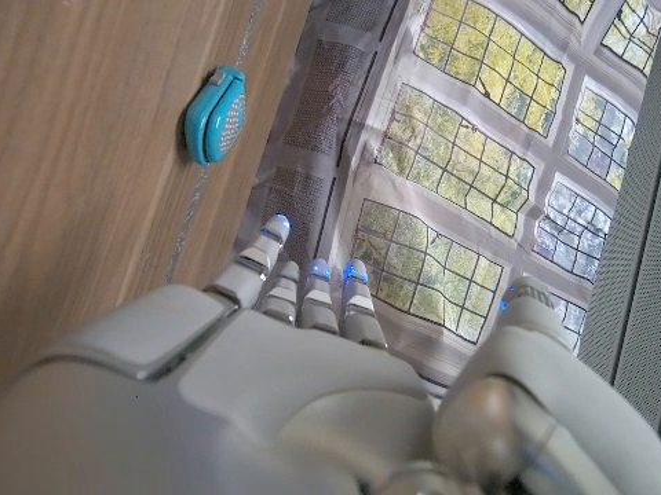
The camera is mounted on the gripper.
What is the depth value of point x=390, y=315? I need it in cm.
58
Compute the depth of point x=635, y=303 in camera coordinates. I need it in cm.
121
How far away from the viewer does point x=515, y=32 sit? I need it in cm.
64
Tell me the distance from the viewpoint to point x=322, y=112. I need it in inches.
23
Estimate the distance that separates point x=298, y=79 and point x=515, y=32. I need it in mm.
475
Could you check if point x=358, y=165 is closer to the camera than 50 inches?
Yep.
